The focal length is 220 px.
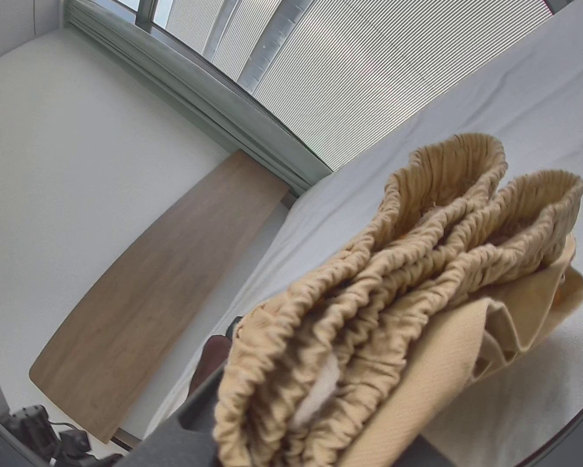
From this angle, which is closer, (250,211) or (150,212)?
(150,212)

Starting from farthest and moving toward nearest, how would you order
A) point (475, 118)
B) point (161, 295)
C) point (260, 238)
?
point (260, 238), point (161, 295), point (475, 118)

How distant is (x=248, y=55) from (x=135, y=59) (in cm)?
73.3

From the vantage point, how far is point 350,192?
2.315ft

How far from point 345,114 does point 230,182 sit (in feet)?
2.24

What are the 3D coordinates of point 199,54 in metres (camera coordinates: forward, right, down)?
(1.065, -0.551, -1.087)

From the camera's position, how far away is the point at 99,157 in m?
0.87

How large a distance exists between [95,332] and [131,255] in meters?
0.33

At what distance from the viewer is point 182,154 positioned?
1142mm

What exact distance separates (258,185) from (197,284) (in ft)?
2.07

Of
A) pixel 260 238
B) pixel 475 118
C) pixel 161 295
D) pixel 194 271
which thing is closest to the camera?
pixel 475 118

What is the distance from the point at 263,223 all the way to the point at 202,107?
2.445 ft

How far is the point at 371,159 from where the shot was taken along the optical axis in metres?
0.79

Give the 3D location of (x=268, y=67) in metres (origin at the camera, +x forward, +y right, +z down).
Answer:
(0.990, -0.114, -0.859)

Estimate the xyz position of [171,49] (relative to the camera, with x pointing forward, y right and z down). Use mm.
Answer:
(921, -656, -1019)

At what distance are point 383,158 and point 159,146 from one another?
44.61 inches

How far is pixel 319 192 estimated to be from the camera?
41.06 inches

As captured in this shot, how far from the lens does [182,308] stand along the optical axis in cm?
80.9

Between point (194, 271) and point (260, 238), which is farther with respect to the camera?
point (260, 238)

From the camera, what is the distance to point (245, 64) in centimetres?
102.6

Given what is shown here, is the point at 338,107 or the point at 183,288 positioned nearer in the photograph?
the point at 183,288

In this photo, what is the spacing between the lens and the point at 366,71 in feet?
2.71

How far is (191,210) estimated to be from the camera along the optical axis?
984mm
